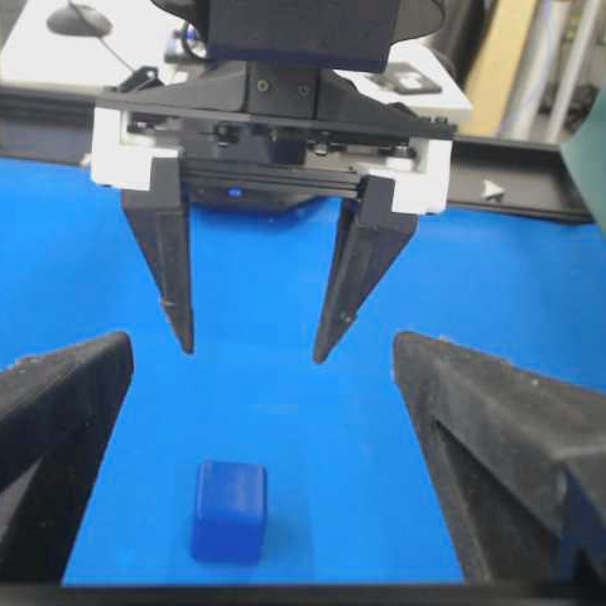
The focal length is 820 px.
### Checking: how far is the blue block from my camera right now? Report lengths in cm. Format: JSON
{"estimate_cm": 44.6}

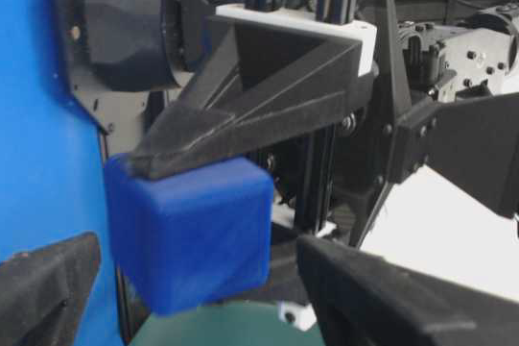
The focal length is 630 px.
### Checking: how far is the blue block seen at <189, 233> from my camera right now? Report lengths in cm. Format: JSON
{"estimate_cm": 16.3}

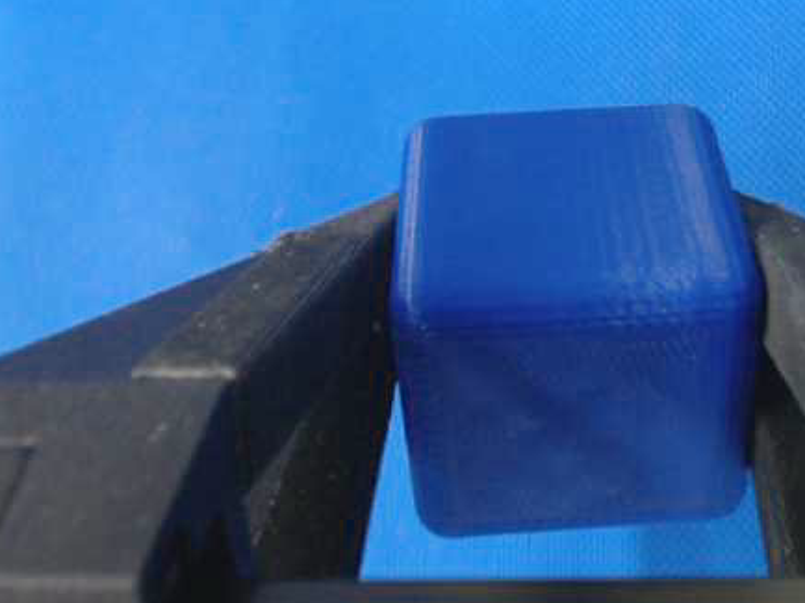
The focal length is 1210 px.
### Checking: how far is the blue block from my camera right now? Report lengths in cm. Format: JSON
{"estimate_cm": 11.1}

